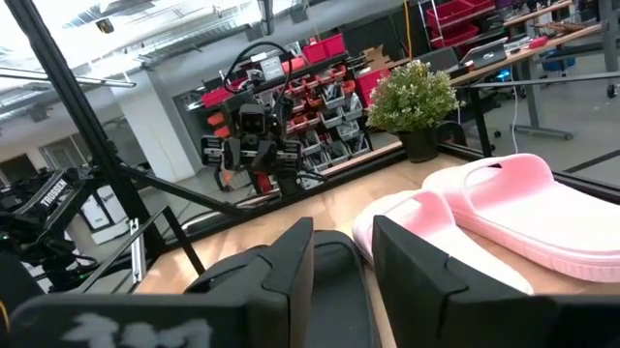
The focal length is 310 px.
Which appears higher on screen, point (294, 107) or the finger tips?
point (294, 107)
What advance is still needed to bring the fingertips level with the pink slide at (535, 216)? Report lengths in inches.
about 6.3 inches
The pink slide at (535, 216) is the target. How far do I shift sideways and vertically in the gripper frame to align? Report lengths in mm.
right: 198 millimetres, down: 80 millimetres
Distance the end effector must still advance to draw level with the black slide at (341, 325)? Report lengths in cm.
about 9.8 centimetres
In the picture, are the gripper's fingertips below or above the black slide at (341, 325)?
above
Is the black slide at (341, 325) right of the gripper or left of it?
right
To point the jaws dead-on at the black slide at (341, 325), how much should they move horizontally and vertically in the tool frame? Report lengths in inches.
right: 0.6 inches, down: 5.8 inches
